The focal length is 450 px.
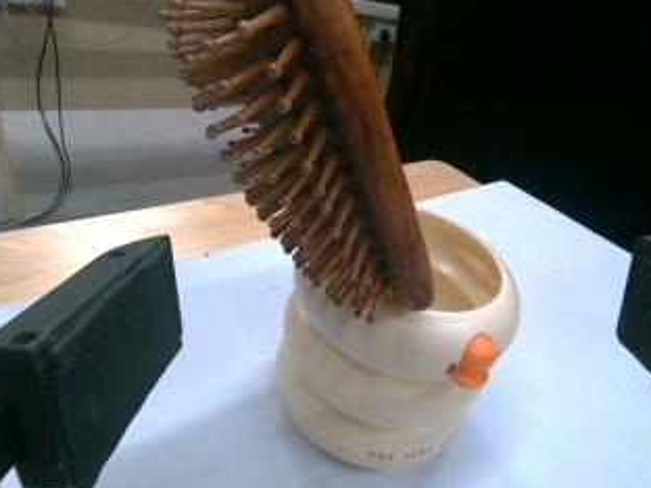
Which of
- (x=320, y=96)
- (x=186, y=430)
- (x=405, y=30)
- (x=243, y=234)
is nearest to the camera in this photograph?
(x=320, y=96)

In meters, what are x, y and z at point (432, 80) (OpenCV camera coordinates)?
(0.312, -0.474, 1.294)

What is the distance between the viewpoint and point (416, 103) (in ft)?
4.453

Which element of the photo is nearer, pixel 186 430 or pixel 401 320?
pixel 401 320

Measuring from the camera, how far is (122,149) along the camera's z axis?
5.537 ft

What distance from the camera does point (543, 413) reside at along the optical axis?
26.5 cm

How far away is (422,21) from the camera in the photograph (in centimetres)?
125.1

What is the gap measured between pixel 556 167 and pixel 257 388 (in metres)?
1.078

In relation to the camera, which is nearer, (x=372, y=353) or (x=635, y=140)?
(x=372, y=353)

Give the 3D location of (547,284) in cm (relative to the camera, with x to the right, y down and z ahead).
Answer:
(19.3, 3.5, 38.2)

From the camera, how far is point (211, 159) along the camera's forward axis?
1752mm

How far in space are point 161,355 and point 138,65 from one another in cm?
143.4

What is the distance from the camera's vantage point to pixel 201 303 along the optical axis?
0.289 metres

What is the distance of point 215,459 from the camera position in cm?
20.9

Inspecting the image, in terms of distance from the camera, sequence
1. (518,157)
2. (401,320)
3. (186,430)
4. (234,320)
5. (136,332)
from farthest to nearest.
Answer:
(518,157)
(234,320)
(186,430)
(401,320)
(136,332)

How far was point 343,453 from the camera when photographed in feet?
0.683

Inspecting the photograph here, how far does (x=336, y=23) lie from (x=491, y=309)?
12.8cm

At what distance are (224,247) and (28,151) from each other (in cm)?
129.0

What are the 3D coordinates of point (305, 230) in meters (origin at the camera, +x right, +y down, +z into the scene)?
(-0.005, -0.004, 0.130)

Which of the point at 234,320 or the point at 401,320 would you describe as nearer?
the point at 401,320

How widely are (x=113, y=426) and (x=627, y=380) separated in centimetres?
34.1

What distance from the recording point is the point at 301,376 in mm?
209

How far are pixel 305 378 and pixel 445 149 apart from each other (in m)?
1.230
